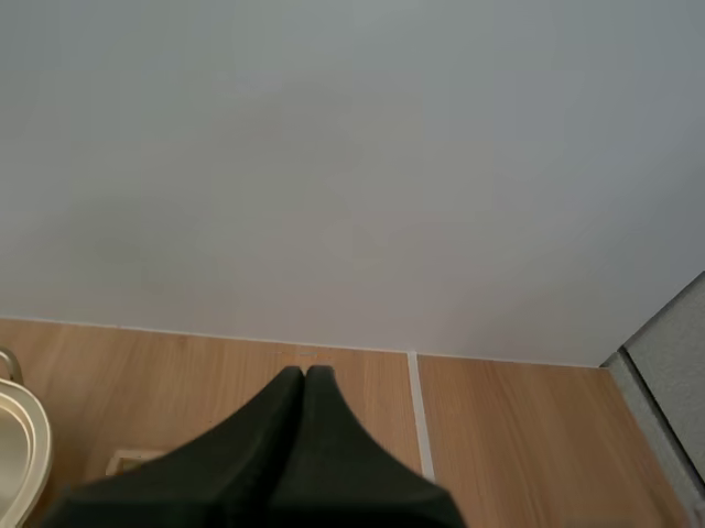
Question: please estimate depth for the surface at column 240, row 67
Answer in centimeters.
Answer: Somewhere near 27.9 cm.

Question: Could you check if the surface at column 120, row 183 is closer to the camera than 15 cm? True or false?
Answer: false

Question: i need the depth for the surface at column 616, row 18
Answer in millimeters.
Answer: Roughly 259 mm from the viewpoint.

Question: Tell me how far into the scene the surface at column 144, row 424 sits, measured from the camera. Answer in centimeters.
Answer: Maybe 41.8 cm.

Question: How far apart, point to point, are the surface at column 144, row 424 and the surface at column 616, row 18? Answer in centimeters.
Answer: roughly 50.5 cm

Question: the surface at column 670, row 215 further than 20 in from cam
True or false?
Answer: false

